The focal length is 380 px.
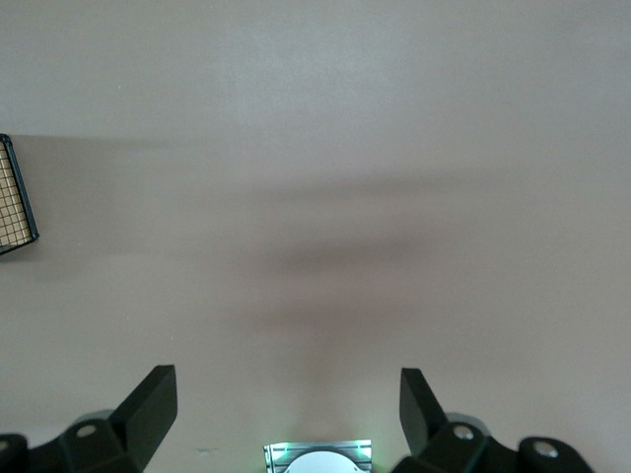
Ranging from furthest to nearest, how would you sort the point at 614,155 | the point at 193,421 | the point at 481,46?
the point at 193,421
the point at 614,155
the point at 481,46

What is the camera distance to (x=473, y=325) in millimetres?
615

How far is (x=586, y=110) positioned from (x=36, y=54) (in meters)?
0.745

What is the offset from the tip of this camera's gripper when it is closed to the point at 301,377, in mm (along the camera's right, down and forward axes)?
(-18, 180, 488)

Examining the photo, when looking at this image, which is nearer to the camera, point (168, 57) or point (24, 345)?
point (168, 57)

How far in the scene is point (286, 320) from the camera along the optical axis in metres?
0.619

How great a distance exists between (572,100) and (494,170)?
0.438ft

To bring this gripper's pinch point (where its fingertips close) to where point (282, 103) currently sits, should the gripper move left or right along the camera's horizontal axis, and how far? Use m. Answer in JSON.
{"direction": "left", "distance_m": 0.038}

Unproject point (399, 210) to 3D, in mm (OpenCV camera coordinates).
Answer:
(120, -41, 561)

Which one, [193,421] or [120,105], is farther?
[193,421]

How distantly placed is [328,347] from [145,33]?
53.1cm

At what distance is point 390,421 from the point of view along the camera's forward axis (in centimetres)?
67.6

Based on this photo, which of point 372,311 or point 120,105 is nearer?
point 120,105

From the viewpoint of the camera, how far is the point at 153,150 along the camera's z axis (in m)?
0.541

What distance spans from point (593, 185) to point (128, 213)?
68.3cm

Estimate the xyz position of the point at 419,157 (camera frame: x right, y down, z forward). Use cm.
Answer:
(14.3, -11.4, 53.8)

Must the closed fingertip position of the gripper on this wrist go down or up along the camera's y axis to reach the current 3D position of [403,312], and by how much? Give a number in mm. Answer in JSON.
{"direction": "down", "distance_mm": 60}

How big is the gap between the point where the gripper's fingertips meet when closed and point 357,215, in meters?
0.417

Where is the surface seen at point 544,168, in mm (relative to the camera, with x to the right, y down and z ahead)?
(323, -98, 539)

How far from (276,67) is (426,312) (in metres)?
0.429

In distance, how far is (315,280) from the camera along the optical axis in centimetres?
59.6

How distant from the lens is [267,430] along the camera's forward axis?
0.686m

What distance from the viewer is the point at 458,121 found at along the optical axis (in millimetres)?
522

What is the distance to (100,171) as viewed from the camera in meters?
0.552

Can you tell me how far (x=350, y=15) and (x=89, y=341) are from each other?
64.6 centimetres

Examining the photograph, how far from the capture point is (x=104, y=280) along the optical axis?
604 mm

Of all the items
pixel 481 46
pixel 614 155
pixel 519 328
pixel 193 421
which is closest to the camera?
pixel 481 46
